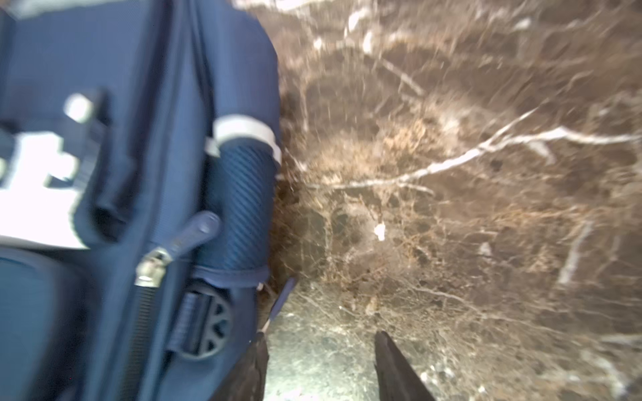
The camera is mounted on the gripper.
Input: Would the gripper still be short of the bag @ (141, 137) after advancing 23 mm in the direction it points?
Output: yes
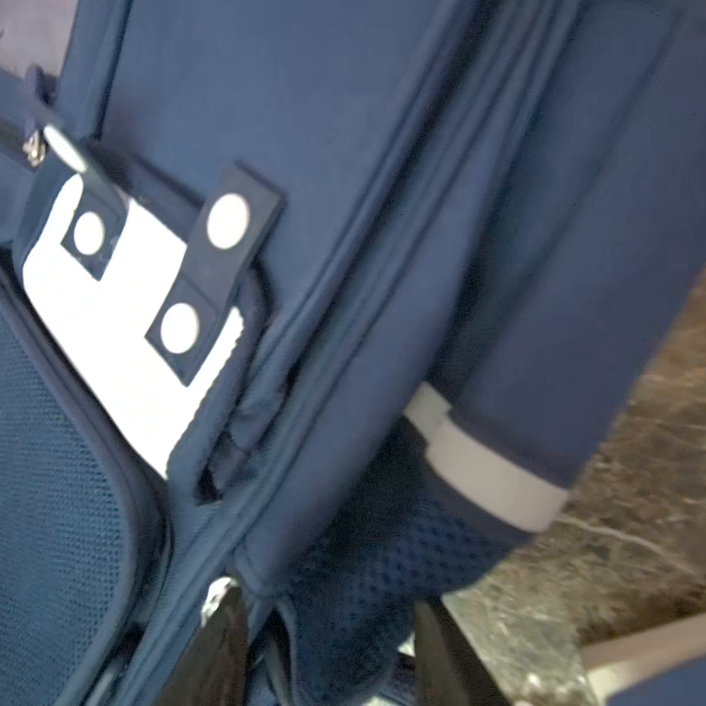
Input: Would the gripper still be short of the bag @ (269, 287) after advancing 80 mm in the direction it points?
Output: no
